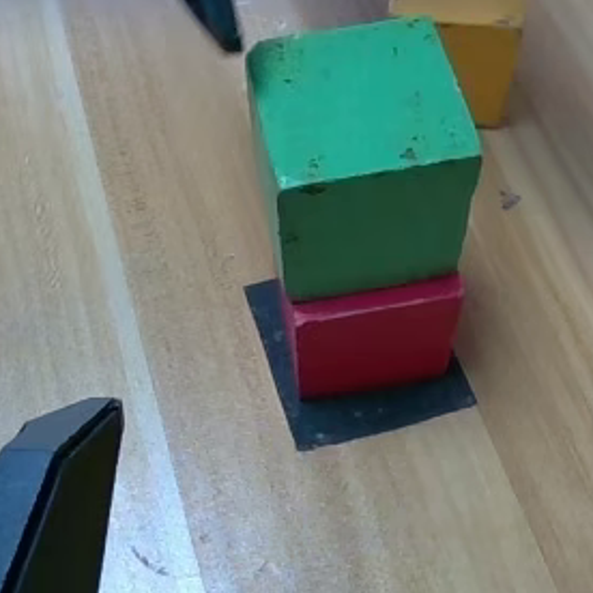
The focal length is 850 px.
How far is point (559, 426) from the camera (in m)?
0.221
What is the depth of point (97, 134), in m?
0.273
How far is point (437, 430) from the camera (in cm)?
22.2
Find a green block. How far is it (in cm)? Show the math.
Location: (368, 142)
Edges: (347, 28), (390, 284)
Size in pixels = √((390 − 347)² + (284 − 28)²) = 260 px
Real size ≈ 5.6 cm
Depth = focal length × real size / size in pixels = 850 × 5.6 / 260 = 18.3 cm
